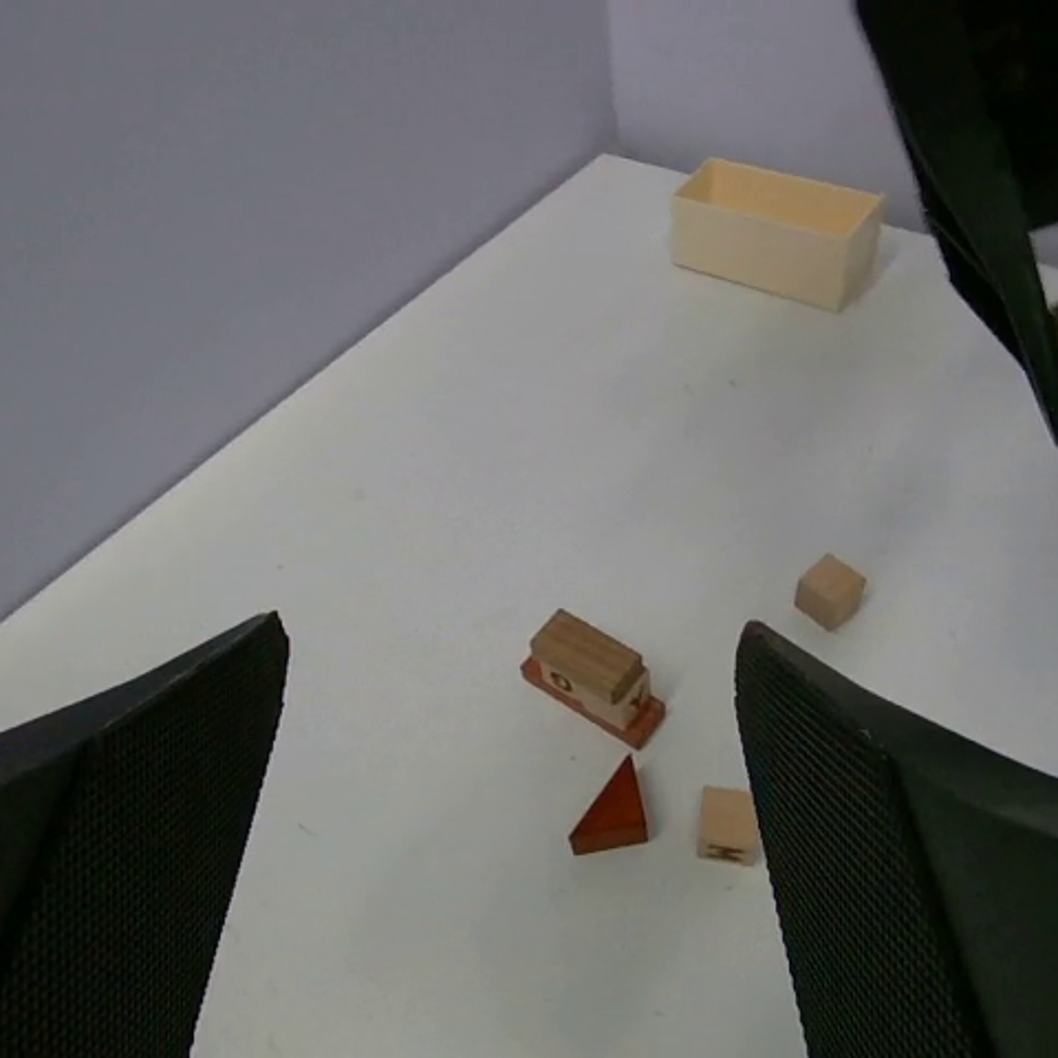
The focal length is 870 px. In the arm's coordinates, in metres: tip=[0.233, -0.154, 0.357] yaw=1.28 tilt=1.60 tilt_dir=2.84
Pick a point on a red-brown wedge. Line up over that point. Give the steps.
Red-brown wedge: pixel (611, 810)
Where the gripper would land: (643, 1046)
Offset right in the image ≈ -0.009 m
Offset up in the image ≈ 0.106 m
Image right, in the arm's axes = (cos(yaw), sin(yaw)) = (cos(1.28), sin(1.28)) = (0.287, 0.958)
Image up, in the arm's axes = (-sin(yaw), cos(yaw)) = (-0.958, 0.287)
Move = offset right × image right + offset up × image up = -0.009 × (0.287, 0.958) + 0.106 × (-0.958, 0.287) = (-0.104, 0.022) m
Goal = tip + move = (0.233, -0.154) + (-0.104, 0.022) = (0.129, -0.132) m
Distance to move = √((-0.104)² + 0.022²) = 0.106 m
Lined up before moving (within 0.02 m)? 0.106 ≥ 0.02, so no
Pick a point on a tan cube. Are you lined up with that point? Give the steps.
Tan cube: pixel (728, 823)
Where the gripper would land: (643, 1046)
Offset right in the image ≈ 0.052 m
Offset up in the image ≈ 0.096 m
Image right, in the arm's axes = (cos(yaw), sin(yaw)) = (cos(1.28), sin(1.28)) = (0.287, 0.958)
Image up, in the arm's axes = (-sin(yaw), cos(yaw)) = (-0.958, 0.287)
Move = offset right × image right + offset up × image up = 0.052 × (0.287, 0.958) + 0.096 × (-0.958, 0.287) = (-0.077, 0.077) m
Goal = tip + move = (0.233, -0.154) + (-0.077, 0.077) = (0.156, -0.077) m
Distance to move = √((-0.077)² + 0.077²) = 0.109 m
Lined up (within 0.02 m)? 0.109 ≥ 0.02, so no
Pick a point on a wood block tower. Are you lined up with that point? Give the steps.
Wood block tower: pixel (591, 673)
Where the gripper would land: (643, 1046)
Offset right in the image ≈ -0.014 m
Offset up in the image ≈ 0.172 m
Image right, in the arm's axes = (cos(yaw), sin(yaw)) = (cos(1.28), sin(1.28)) = (0.287, 0.958)
Image up, in the arm's axes = (-sin(yaw), cos(yaw)) = (-0.958, 0.287)
Move = offset right × image right + offset up × image up = -0.014 × (0.287, 0.958) + 0.172 × (-0.958, 0.287) = (-0.169, 0.036) m
Goal = tip + move = (0.233, -0.154) + (-0.169, 0.036) = (0.064, -0.118) m
Distance to move = √((-0.169)² + 0.036²) = 0.173 m
Lined up (within 0.02 m)? 0.173 ≥ 0.02, so no
